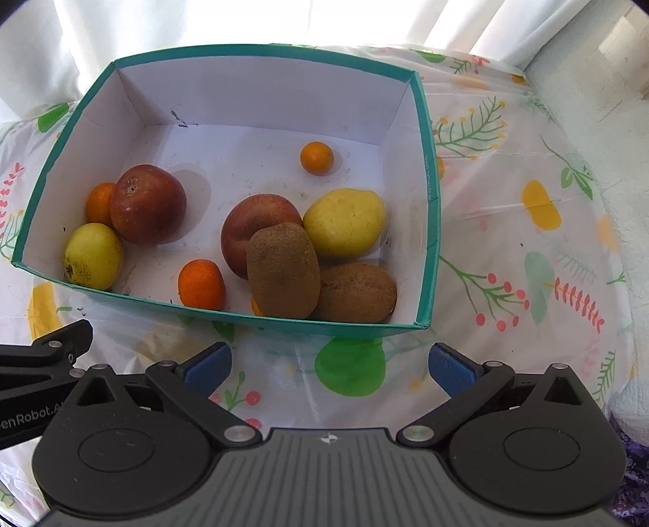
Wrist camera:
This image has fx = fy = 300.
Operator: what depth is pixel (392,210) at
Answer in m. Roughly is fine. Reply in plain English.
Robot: Pixel (392,210) sits about 0.25 metres away.
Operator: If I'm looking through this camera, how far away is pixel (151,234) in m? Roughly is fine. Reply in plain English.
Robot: Depth: 0.22 metres.
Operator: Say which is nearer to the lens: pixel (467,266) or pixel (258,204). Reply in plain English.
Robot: Closer: pixel (258,204)
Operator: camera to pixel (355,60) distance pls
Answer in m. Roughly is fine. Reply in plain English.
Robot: It's roughly 0.20 metres from the lens.
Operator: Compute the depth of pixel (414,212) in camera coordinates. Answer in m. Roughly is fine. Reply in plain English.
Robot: 0.20 metres from the camera.
